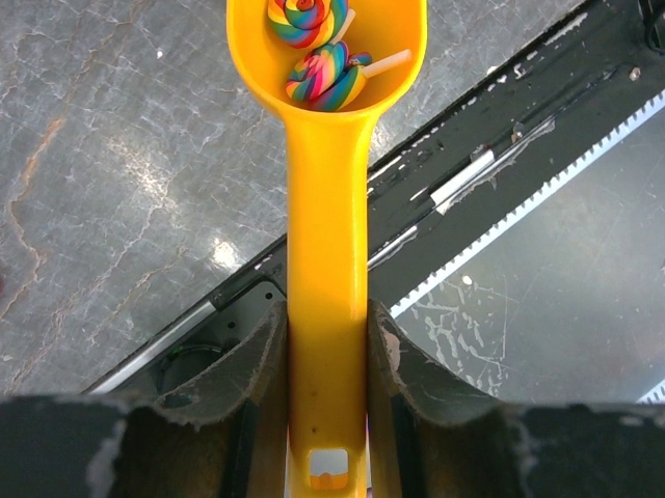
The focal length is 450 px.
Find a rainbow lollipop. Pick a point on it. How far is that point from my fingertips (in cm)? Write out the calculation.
Where the fingertips would meet: at (328, 306), depth ~ 14.9 cm
Rainbow lollipop: at (310, 31), depth ~ 14.4 cm
Ahead = object depth - fingertip depth = 14.4 - 14.9 = -0.5 cm
Right of the fingertips ~ -0.6 cm
Down from the fingertips ~ -8.9 cm
Distance = sqrt(ahead**2 + right**2 + down**2) = sqrt((-0.5)**2 + (-0.6)**2 + (-8.9)**2) = 8.9 cm
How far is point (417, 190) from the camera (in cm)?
39.7
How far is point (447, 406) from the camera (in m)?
0.067
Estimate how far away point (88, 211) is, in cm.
32.9
